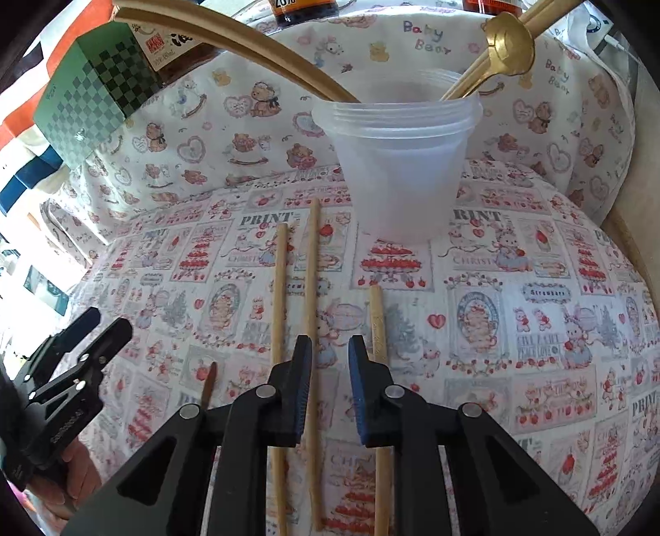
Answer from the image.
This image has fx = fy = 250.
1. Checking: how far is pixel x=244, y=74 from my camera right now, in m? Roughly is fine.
about 0.15 metres
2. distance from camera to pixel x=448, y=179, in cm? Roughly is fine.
about 13 centimetres
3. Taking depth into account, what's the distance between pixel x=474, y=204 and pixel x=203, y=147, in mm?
about 267 millimetres
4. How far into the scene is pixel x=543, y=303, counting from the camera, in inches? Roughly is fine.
about 5 inches
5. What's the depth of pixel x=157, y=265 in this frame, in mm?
about 232 millimetres
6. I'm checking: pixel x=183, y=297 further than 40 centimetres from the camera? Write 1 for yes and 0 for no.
0
